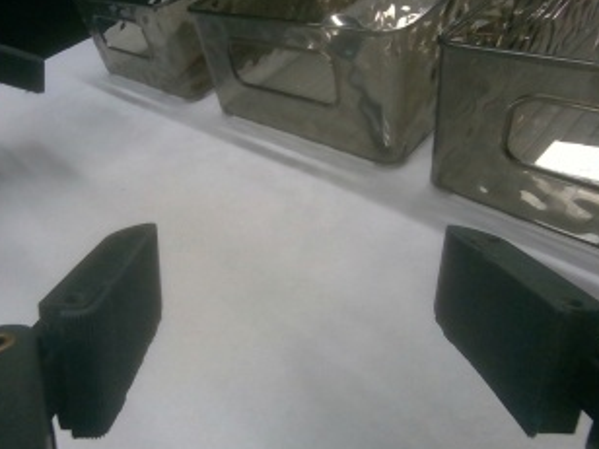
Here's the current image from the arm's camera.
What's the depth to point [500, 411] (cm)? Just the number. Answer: 14.7
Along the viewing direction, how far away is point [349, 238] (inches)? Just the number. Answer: 8.3
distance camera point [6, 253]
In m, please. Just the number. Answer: 0.237
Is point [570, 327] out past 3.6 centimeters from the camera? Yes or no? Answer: yes
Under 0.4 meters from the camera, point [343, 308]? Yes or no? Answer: yes
